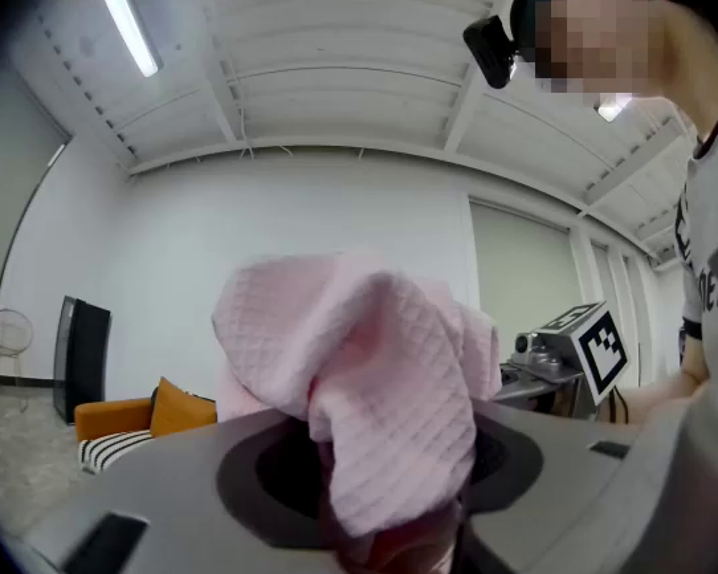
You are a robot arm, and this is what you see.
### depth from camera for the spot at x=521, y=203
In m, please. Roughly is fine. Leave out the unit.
1.6

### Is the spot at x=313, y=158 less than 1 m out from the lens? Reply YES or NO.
NO

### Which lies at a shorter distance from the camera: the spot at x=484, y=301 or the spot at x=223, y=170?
spot at x=484, y=301

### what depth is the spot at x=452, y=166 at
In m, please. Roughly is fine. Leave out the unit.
1.7

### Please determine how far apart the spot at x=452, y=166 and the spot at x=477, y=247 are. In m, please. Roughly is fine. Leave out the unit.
0.9

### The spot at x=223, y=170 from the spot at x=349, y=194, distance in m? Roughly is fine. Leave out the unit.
1.5

